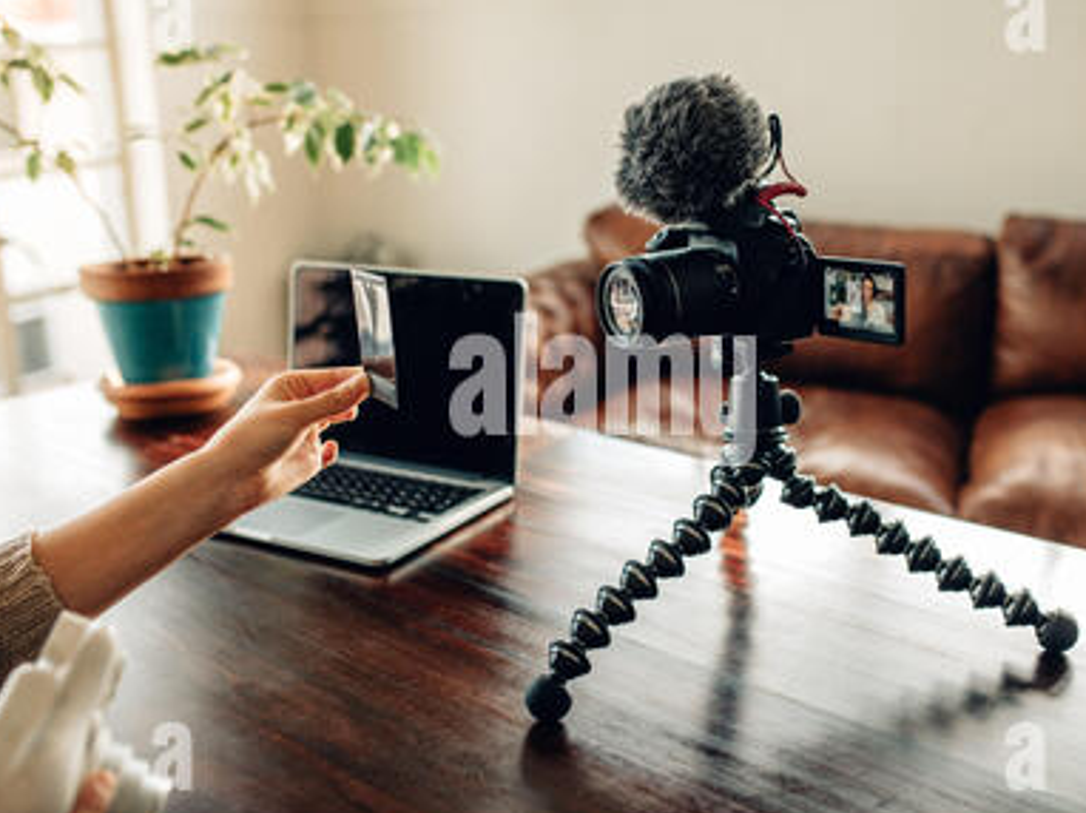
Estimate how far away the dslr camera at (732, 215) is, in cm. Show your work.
Edges: (598, 282), (905, 282)
Physical size: about 23.1 cm
Size in pixels = 905 - 598 = 307 px
Focal length: about 1060 px
Depth = focal length * physical size / size in pixels = 1060 * 23.1 / 307 = 79.8 cm
